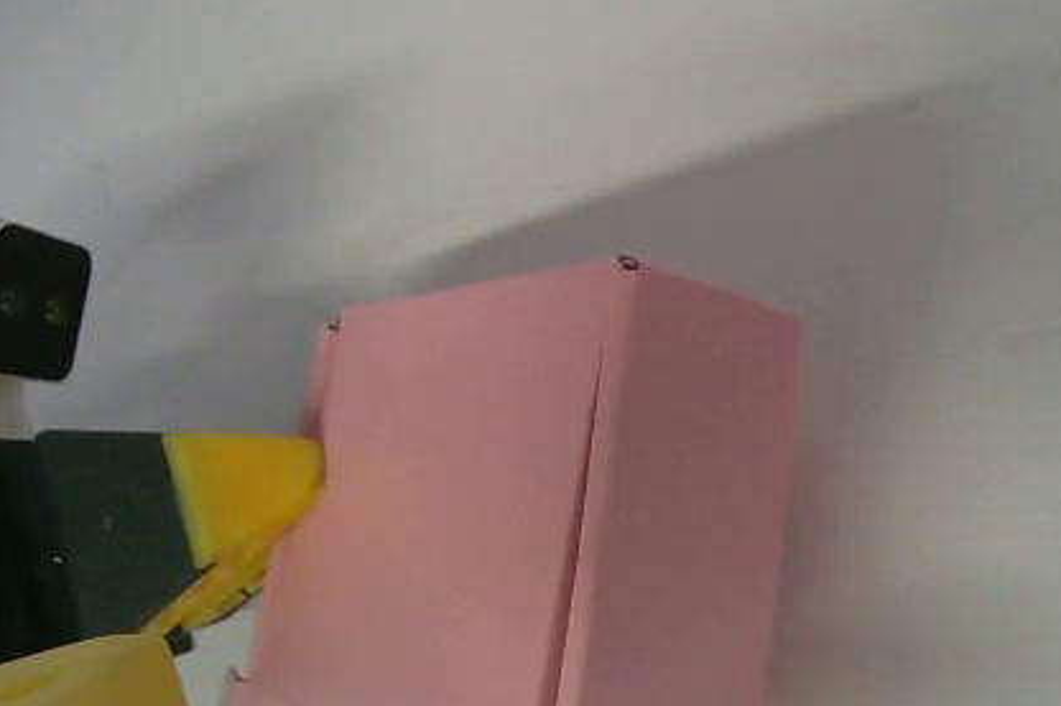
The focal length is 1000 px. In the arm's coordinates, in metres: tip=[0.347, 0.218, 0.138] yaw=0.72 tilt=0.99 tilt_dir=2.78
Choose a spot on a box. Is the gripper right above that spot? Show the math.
Box: pixel (498, 584)
Spot straight below the gripper: (1037, 659)
Error right in the image ≈ -0.062 m
Error up in the image ≈ 0.013 m
Image right, in the arm's axes = (cos(yaw), sin(yaw)) = (cos(0.72), sin(0.72)) = (0.752, 0.659)
Image up, in the arm's axes = (-sin(yaw), cos(yaw)) = (-0.659, 0.752)
Move = error right * image right + error up * image up = -0.062 * (0.752, 0.659) + 0.013 * (-0.659, 0.752) = (-0.055, -0.031) m
New position = tip + move = (0.347, 0.218) + (-0.055, -0.031) = (0.292, 0.187) m
Length of the move = sqrt((-0.055)^2 + (-0.031)^2) = 0.063 m
Lined up (within 0.02 m)? 0.063 >= 0.02, so no
